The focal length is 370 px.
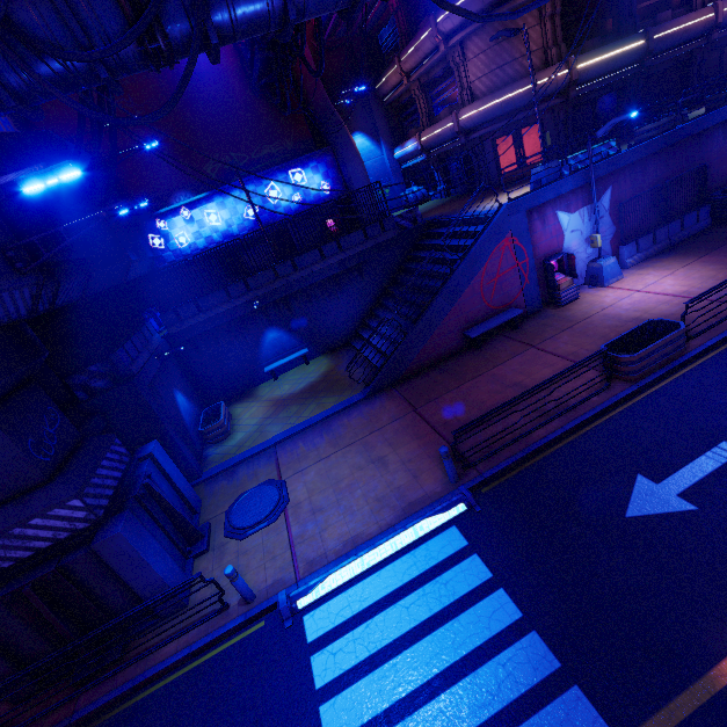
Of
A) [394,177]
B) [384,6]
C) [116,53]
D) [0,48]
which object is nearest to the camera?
[0,48]

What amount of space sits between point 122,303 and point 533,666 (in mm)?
17058

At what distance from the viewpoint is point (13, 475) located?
773 centimetres

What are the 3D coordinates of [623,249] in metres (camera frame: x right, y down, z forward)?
(11.30, -4.95, 16.05)

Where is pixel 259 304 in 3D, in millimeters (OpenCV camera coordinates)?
(-4998, -2841, 17783)

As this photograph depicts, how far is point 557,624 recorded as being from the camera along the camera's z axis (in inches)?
243

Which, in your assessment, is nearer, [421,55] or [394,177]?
[421,55]

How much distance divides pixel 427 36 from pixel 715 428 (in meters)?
23.7

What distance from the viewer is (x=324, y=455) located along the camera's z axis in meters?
12.3

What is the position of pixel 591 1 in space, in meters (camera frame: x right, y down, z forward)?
(11.87, -18.81, 19.07)

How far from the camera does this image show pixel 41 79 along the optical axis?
18.1ft

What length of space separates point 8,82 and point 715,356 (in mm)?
16475

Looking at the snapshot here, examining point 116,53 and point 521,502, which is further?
point 521,502

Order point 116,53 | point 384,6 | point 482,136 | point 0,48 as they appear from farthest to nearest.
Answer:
point 384,6
point 482,136
point 116,53
point 0,48

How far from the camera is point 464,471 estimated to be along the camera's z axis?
9511 millimetres

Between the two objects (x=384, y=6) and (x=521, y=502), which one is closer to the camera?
(x=521, y=502)

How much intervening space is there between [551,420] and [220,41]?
11.2m

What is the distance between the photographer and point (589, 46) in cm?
1937

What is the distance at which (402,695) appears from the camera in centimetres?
610

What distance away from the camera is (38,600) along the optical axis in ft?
25.2

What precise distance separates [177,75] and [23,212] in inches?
562

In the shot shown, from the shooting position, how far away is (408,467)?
1035cm

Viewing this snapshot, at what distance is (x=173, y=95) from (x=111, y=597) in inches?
405
